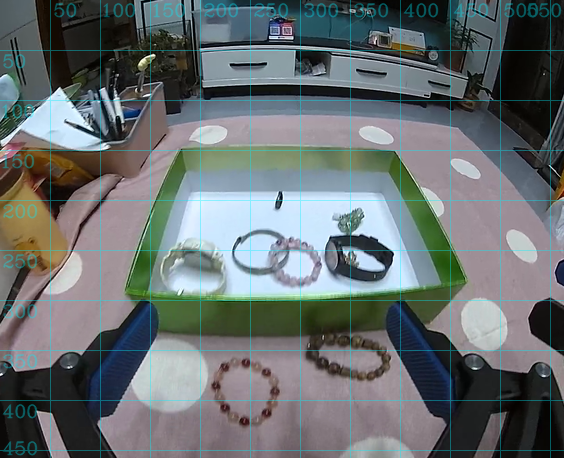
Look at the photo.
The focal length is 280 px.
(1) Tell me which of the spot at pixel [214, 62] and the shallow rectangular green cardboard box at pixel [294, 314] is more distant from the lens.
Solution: the spot at pixel [214, 62]
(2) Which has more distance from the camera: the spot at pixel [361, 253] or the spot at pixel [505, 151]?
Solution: the spot at pixel [505, 151]
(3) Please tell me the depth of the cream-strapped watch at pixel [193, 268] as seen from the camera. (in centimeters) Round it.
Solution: 28 centimeters
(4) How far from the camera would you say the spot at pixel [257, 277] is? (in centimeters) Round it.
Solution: 28 centimeters
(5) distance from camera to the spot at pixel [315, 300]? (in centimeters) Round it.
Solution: 19 centimeters
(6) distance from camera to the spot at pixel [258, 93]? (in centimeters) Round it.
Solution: 177 centimeters
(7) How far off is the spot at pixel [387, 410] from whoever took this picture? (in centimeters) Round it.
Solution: 19 centimeters
